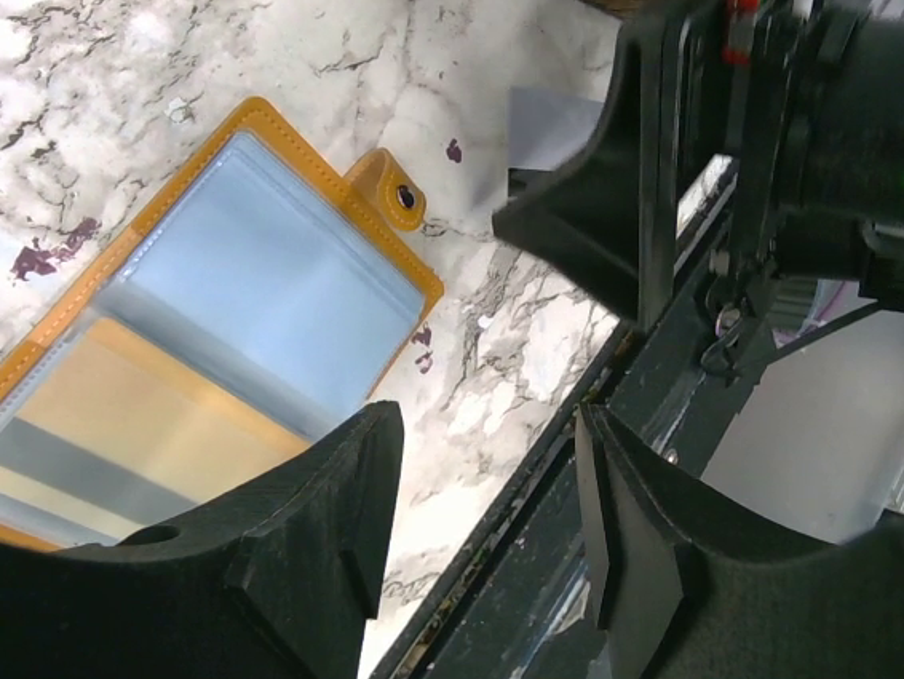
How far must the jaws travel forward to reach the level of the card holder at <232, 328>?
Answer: 0.053m
